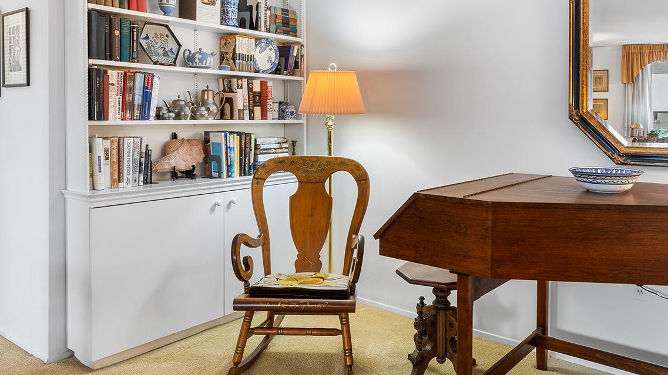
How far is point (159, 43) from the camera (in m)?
3.193
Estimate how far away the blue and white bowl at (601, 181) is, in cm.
222.9
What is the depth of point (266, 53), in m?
3.729
